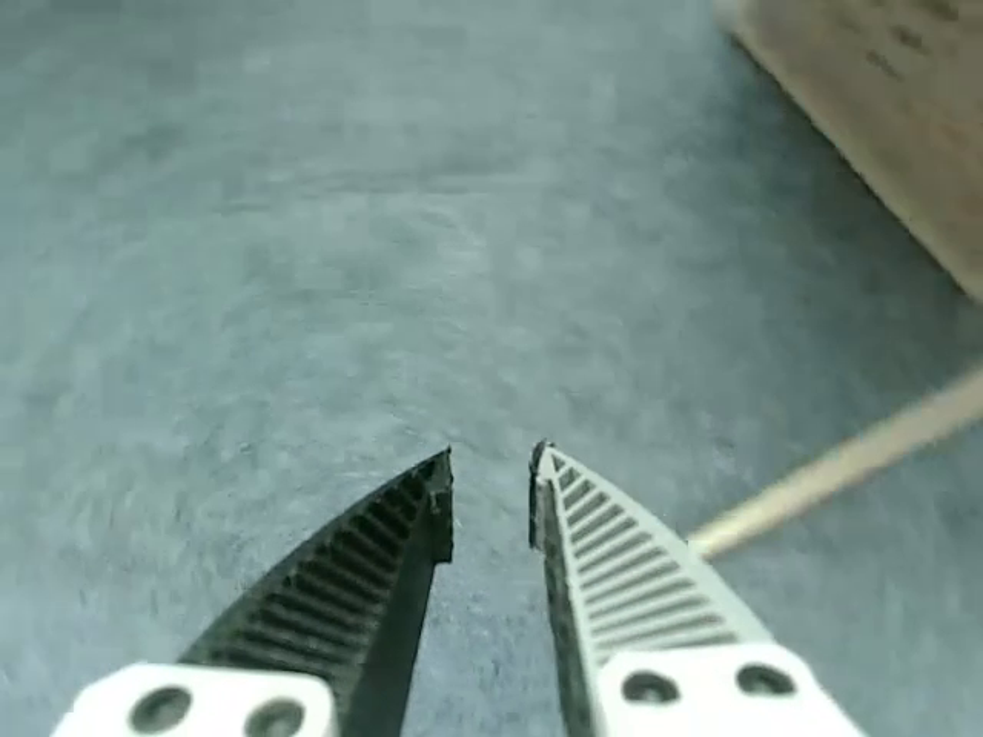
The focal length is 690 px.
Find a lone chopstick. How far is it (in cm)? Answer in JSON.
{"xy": [845, 461], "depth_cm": 20.9}
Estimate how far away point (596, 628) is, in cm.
8.5
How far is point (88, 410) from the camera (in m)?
0.28
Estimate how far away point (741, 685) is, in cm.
7.7
